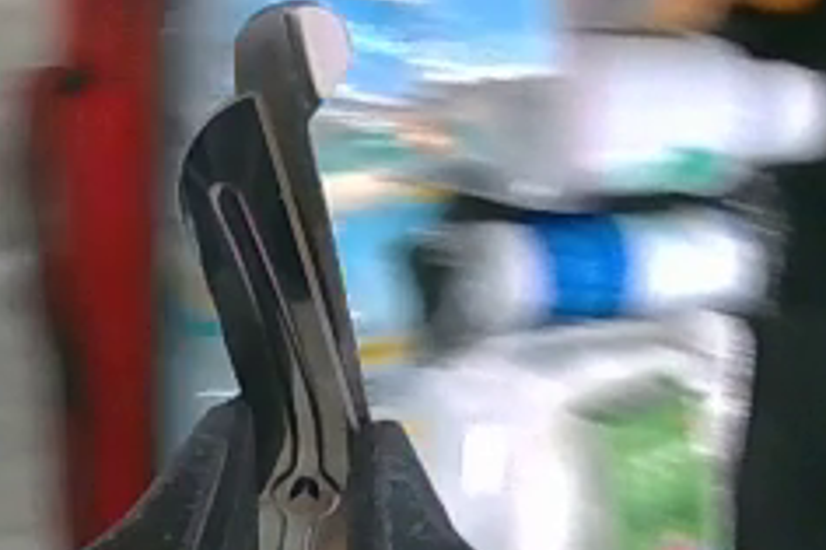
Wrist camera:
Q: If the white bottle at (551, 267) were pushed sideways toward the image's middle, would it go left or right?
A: left
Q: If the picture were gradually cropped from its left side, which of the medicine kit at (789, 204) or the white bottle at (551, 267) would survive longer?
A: the medicine kit
